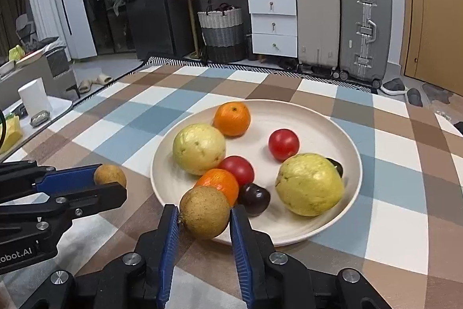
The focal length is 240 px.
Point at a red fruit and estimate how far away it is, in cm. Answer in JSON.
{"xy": [239, 166], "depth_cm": 20.0}
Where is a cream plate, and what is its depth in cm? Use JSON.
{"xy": [320, 134], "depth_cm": 24.9}
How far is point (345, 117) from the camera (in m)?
0.293
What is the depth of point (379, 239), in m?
0.151
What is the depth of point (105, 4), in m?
2.507
